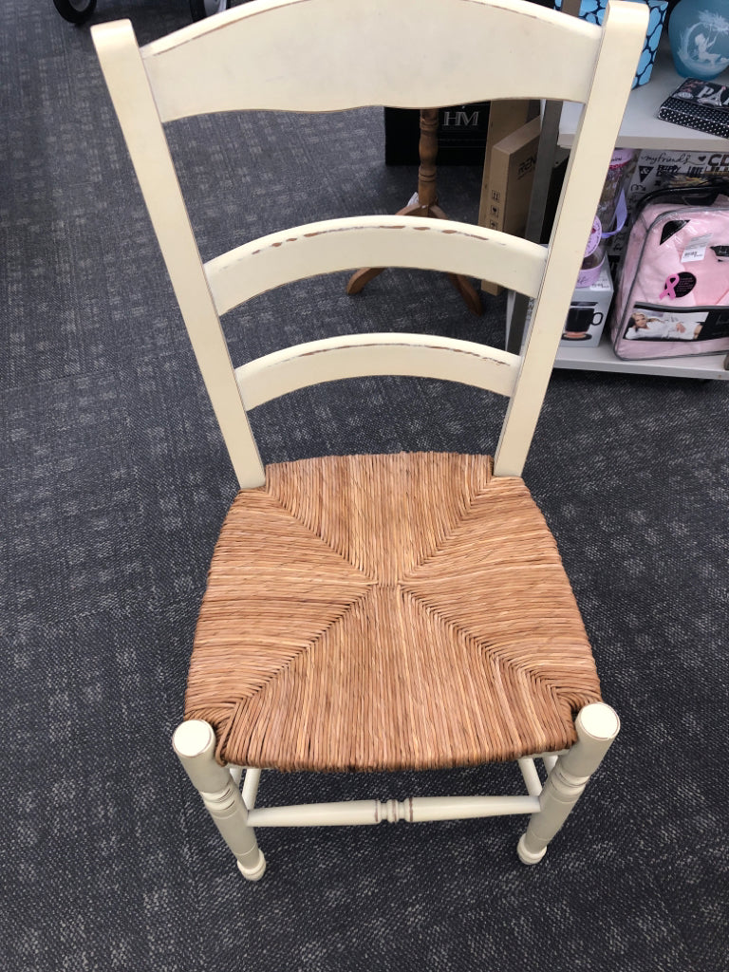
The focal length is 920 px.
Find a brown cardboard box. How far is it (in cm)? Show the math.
Pixel: (512, 183)
Endpoints: (486, 291), (532, 119)
Apparent size = √((532 - 486)² + (291 - 119)²) = 178 px
Physical size ≈ 33.8 cm
Distance = focal length × physical size / apparent size = 920 × 33.8 / 178 = 174.7 cm
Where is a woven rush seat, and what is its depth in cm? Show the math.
Pixel: (389, 619)
Endpoints: (199, 622), (578, 619)
Apparent size = √((578 - 199)² + (622 - 619)²) = 379 px
Physical size ≈ 43.6 cm
Distance = focal length × physical size / apparent size = 920 × 43.6 / 379 = 105.8 cm
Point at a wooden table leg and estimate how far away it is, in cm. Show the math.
Pixel: (423, 209)
Endpoints: (428, 108), (467, 307)
Apparent size = √((467 - 428)² + (307 - 108)²) = 203 px
Physical size ≈ 41.9 cm
Distance = focal length × physical size / apparent size = 920 × 41.9 / 203 = 189.9 cm
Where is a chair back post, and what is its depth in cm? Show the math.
Pixel: (175, 238)
Endpoints: (109, 25), (252, 483)
Apparent size = √((252 - 109)² + (483 - 25)²) = 480 px
Physical size ≈ 49.7 cm
Distance = focal length × physical size / apparent size = 920 × 49.7 / 480 = 95.3 cm
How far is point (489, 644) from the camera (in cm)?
104.0
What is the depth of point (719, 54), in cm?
145.3
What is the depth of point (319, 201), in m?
2.224
